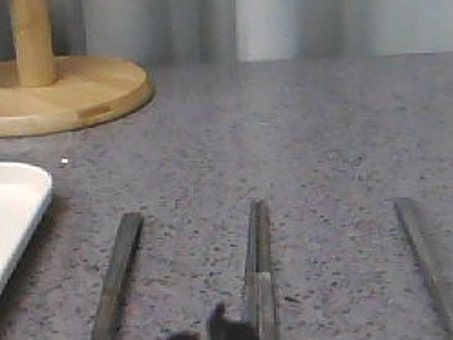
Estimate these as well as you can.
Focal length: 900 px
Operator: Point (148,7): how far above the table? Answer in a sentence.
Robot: Relative to the table, the height of point (148,7) is 4.0 centimetres.
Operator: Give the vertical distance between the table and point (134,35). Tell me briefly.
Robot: Point (134,35) is 2.0 centimetres above the table.
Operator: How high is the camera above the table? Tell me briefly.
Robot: The camera is 17.5 centimetres above the table.
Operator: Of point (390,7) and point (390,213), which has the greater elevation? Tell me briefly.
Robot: The one that's higher is point (390,7).
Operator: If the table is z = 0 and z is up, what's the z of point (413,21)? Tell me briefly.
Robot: Point (413,21) is 2.0 centimetres above the table.
